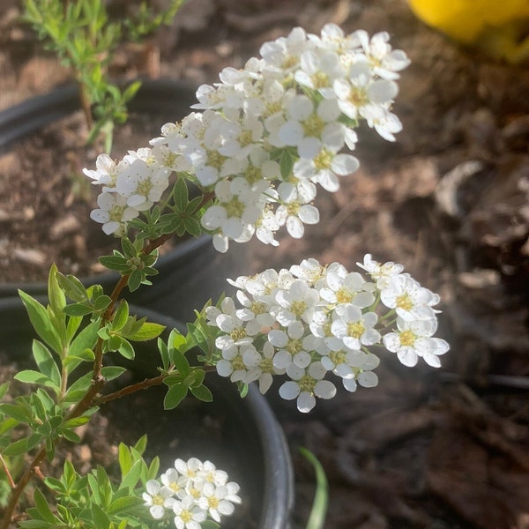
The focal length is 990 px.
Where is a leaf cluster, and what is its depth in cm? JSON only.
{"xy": [97, 495], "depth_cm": 14.7}
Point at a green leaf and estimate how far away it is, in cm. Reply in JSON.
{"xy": [41, 322], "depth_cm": 14.7}
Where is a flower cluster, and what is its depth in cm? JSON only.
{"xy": [264, 137], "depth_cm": 12.4}
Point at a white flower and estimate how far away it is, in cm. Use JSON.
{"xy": [326, 168], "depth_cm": 12.4}
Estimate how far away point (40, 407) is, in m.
0.141
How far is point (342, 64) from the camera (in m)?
0.119
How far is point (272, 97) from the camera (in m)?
0.121
